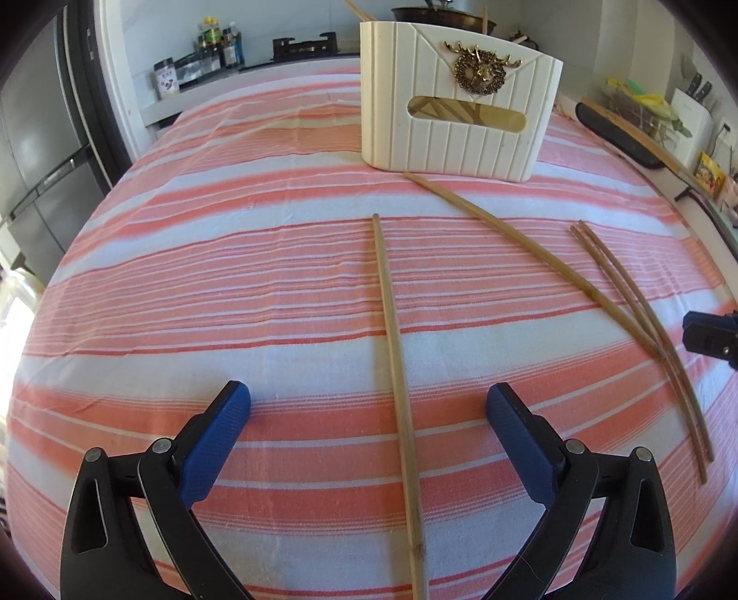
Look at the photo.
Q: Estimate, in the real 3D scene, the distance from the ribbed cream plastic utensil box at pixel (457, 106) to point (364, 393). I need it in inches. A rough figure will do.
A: My estimate is 8 in.
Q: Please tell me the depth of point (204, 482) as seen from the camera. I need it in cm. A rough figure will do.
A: About 6 cm from the camera.
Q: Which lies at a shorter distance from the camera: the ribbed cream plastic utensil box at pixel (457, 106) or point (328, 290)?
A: Point (328, 290) is nearer the lens.
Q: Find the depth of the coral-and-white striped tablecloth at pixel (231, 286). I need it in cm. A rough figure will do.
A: 14 cm or so.
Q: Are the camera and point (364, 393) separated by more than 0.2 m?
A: no
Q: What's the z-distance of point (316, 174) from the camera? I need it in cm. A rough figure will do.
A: It's 21 cm away.
